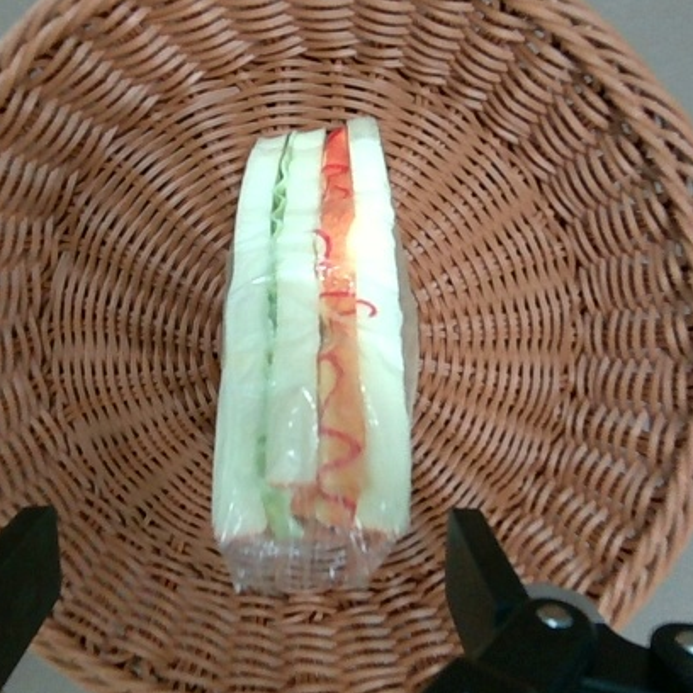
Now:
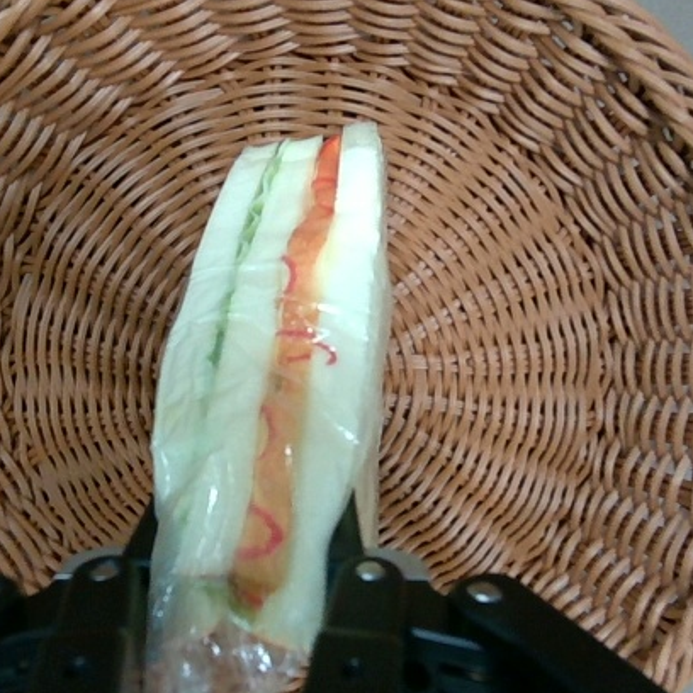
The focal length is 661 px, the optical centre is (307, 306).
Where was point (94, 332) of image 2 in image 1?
[124, 302]
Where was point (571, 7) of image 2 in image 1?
[542, 19]
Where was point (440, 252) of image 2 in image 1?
[430, 231]
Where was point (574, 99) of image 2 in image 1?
[547, 97]
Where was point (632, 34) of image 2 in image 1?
[594, 43]
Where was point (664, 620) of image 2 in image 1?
[623, 551]
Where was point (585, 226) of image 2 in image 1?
[558, 210]
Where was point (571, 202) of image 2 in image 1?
[546, 188]
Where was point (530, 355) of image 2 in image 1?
[510, 323]
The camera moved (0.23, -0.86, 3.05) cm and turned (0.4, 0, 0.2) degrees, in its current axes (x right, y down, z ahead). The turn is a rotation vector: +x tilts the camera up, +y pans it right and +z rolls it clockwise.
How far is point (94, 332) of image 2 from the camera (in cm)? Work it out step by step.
In image 1: (124, 302)
Lens distortion: small
Without the rotation = (124, 302) rotated by (-0.4, 0, -0.2) degrees = (124, 307)
Disparity in x = 124 - 94 = 30 px
Pixels from centre = 124 - 307 = -183 px
Depth = (focal length * move right - pixels from centre * move ahead) / disparity = (661 * 0.23 - (-183) * 3.05) / 30 = (152.03 - (-558.15)) / 30 = 710.18 / 30 = 23.7 cm
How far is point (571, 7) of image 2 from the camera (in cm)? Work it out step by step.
In image 1: (542, 19)
Lens distortion: small
Without the rotation = (542, 19) rotated by (-0.4, 0, -0.2) degrees = (540, 24)
Disparity in x = 540 - 571 = -31 px
Pixels from centre = 540 - 307 = 233 px
Depth = (focal length * move right - pixels from centre * move ahead) / disparity = (661 * 0.23 - 233 * 3.05) / (-31) = (152.03 - 710.65) / (-31) = -558.62 / (-31) = 18.0 cm
